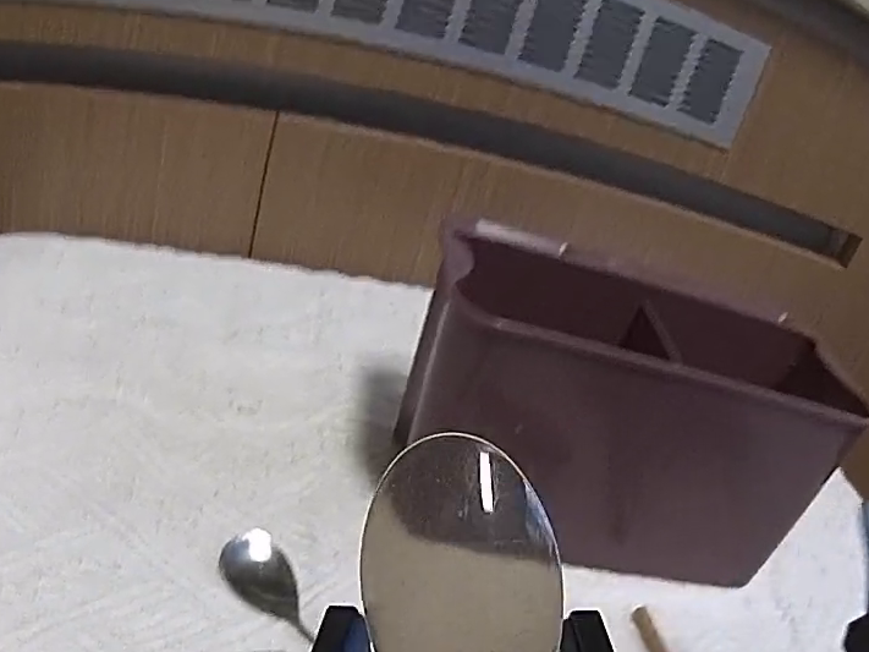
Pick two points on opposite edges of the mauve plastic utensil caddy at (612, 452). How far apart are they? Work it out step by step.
Actual size ~ 13.0 cm
Opposite edges: (575, 562), (671, 284)
Size in the image = sqrt((671 - 575)**2 + (562 - 284)**2) = 294 px
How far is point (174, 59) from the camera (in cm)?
37.7
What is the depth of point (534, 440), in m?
0.275
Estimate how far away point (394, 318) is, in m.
0.444
